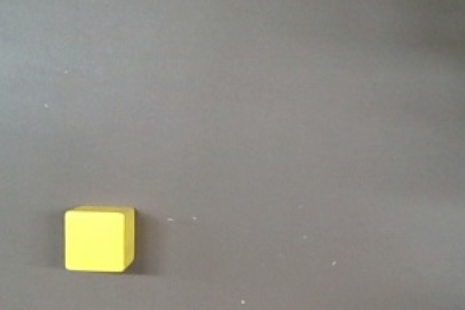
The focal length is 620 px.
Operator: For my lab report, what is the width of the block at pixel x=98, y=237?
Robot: 5.9 cm
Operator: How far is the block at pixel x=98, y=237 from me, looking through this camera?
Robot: 50.1 cm
